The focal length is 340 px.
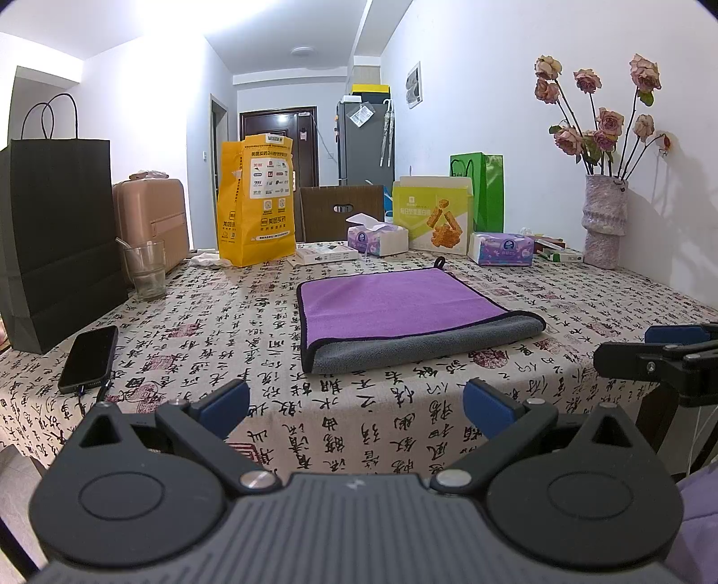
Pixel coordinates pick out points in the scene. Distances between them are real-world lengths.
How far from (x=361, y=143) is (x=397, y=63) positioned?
3.136ft

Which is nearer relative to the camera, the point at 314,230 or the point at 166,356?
the point at 166,356

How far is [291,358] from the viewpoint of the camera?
36.2 cm

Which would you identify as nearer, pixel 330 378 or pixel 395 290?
pixel 330 378

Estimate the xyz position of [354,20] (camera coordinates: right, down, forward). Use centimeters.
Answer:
(-2.6, -294.4, 263.2)

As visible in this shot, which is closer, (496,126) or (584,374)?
(584,374)

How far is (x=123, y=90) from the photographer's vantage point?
199.5cm

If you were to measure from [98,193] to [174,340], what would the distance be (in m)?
0.34

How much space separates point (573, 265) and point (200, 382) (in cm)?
84.9

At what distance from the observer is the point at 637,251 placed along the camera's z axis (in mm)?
664

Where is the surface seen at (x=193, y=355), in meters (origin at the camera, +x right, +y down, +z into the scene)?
(-0.196, 0.066, 0.367)

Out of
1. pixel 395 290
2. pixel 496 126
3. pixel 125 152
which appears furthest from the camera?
pixel 125 152

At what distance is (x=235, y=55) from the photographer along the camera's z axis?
3233 millimetres

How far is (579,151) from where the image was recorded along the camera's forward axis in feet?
1.91

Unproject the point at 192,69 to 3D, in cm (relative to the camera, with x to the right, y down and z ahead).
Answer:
(-162.0, -226.6, 243.1)

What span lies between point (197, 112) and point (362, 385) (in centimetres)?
356.5

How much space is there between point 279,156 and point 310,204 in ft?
2.60

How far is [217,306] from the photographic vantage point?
1.698 feet

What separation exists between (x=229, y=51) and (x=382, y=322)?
4373 mm

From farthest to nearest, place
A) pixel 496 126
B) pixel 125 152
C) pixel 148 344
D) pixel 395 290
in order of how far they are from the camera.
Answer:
pixel 125 152 > pixel 496 126 > pixel 395 290 > pixel 148 344

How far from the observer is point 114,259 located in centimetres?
51.8

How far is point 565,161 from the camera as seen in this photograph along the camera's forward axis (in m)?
0.93

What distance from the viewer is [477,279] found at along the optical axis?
622mm
